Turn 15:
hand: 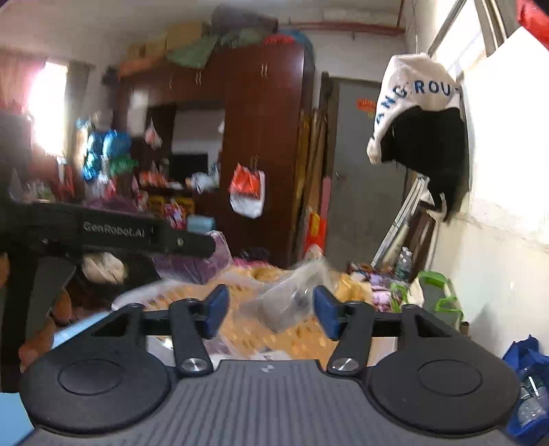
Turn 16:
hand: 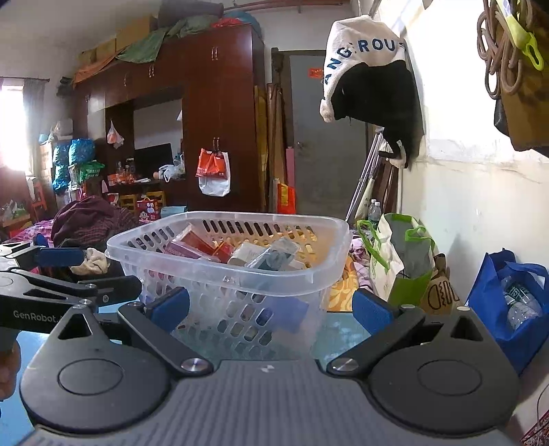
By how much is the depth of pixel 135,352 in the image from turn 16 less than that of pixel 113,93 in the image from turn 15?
270cm
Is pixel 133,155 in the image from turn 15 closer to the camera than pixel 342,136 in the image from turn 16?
No
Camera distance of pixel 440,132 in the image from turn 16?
80cm
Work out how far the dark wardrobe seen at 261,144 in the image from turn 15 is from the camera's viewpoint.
231cm
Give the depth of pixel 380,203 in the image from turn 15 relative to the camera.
239cm
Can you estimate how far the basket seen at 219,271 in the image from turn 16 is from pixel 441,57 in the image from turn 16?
108cm
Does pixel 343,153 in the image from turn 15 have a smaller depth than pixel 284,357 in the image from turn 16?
No
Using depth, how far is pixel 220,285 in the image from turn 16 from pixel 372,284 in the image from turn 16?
77cm
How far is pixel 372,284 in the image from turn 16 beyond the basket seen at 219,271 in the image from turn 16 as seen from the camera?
64cm
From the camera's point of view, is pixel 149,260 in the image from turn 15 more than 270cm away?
No
